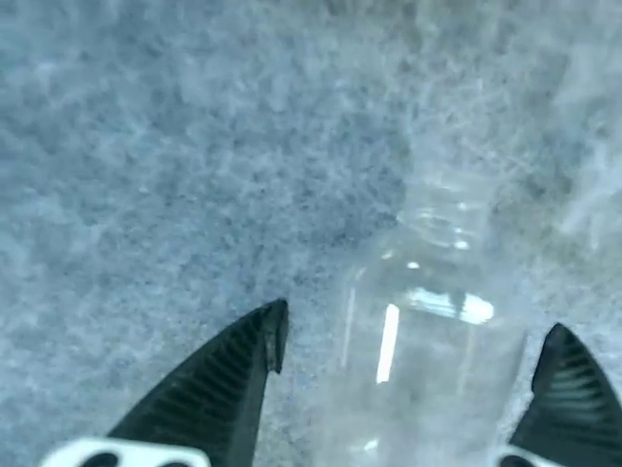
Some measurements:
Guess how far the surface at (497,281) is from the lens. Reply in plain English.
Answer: 119 millimeters or so.
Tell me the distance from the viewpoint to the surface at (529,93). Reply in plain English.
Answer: I'd say 106 millimeters.
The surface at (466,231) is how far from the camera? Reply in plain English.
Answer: 114 millimeters or so.
